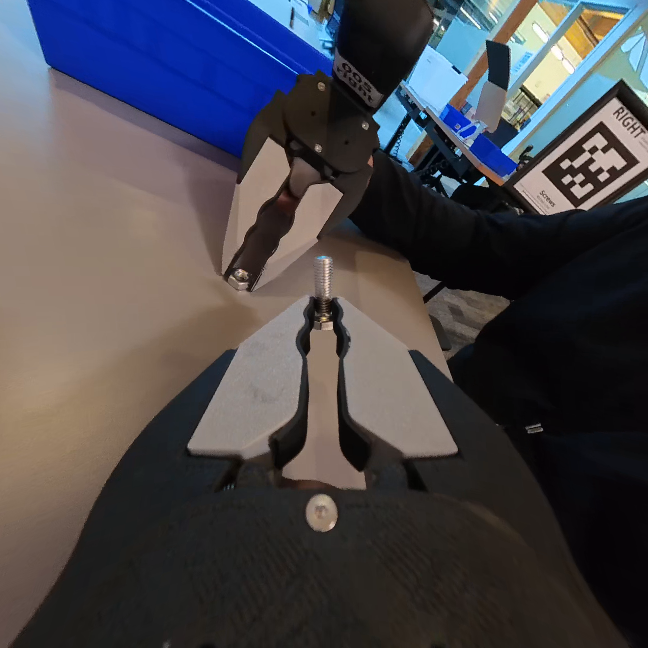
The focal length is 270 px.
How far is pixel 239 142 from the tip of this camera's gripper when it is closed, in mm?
261

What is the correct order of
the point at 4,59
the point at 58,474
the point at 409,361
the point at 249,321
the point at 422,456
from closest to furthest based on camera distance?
the point at 422,456, the point at 409,361, the point at 58,474, the point at 249,321, the point at 4,59

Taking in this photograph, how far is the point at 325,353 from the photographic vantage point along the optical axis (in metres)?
0.21

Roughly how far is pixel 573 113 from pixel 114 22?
5.46 metres

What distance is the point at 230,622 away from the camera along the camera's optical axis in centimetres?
3.8

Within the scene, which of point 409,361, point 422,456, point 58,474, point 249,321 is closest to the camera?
point 422,456

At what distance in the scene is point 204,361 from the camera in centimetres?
16.6

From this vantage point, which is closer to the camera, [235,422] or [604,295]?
[235,422]

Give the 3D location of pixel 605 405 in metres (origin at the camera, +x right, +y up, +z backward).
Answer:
(0.263, -0.076, -0.254)

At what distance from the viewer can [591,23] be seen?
11.800 ft

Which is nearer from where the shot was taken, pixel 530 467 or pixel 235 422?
pixel 235 422

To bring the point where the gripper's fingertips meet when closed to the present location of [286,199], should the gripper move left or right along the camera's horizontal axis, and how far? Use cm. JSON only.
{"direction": "left", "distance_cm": 3.5}

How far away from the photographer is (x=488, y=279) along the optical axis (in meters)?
0.39

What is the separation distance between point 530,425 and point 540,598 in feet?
1.08

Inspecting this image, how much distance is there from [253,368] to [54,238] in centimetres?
17.3

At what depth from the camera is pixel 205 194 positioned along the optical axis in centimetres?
25.5

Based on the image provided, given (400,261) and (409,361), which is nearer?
(409,361)

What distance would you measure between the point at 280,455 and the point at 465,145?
256.1 centimetres

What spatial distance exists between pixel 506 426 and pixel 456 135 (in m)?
2.43

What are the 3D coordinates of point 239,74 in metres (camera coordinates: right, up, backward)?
(-0.079, 0.233, -0.254)

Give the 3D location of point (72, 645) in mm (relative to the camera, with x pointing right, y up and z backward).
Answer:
(-34, -43, -36)

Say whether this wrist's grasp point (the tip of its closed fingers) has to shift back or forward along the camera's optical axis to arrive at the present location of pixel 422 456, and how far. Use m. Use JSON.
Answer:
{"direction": "back", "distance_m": 0.089}

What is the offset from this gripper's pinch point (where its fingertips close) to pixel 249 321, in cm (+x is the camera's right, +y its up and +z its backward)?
(-5.3, -1.3, -4.5)

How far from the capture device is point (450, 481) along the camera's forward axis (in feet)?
0.19

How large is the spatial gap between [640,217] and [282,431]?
1.501 feet

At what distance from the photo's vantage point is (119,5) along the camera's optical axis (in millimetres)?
216

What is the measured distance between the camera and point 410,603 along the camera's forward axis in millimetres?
40
